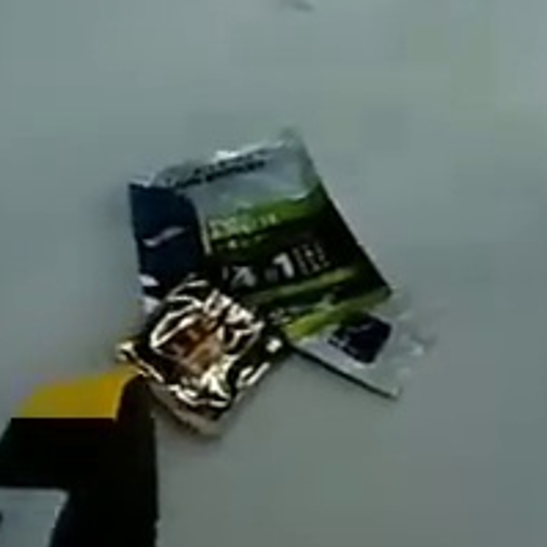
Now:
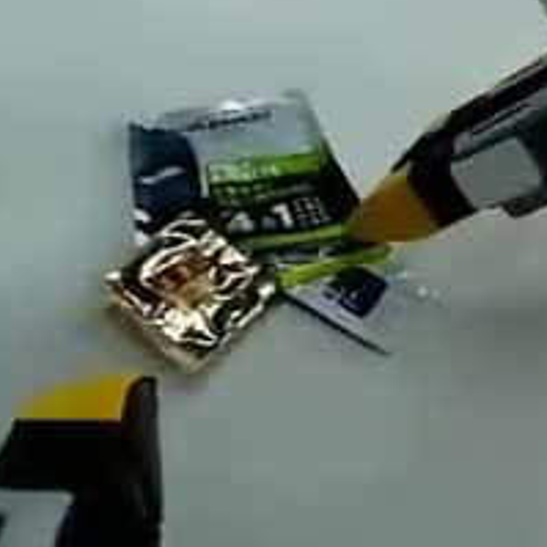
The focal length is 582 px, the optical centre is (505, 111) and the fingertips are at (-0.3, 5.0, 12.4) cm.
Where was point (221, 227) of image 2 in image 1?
[225, 285]
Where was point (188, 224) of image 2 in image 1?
[192, 285]
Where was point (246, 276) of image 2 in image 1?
[252, 332]
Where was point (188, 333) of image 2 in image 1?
[202, 396]
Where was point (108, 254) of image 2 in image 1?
[119, 323]
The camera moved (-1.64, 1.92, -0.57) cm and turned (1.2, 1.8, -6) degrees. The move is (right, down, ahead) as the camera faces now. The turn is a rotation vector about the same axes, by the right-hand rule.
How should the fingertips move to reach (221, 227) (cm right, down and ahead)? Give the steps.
Match in image 1: (225, 285)
Lens distortion: too large to triangulate
Estimated depth ≈ 25.1 cm
Right of the camera ≈ -13.6 cm
Down from the camera ≈ 5.6 cm
From the fingertips = (right, down, depth) - fingertips = (-13.6, 5.6, 25.1) - (-0.3, 5.0, 12.4) = (-13.3, 0.6, 12.7) cm
Between the fingers? no
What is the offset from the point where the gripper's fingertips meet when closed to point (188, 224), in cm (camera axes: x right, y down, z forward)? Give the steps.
Match in image 1: (192, 285)
Lens distortion: too large to triangulate
Estimated depth ≈ 24.0 cm
Right of the camera ≈ -14.9 cm
Down from the camera ≈ 5.3 cm
From the fingertips = (right, down, depth) - fingertips = (-14.9, 5.3, 24.0) - (-0.3, 5.0, 12.4) = (-14.6, 0.3, 11.6) cm
Between the fingers? no
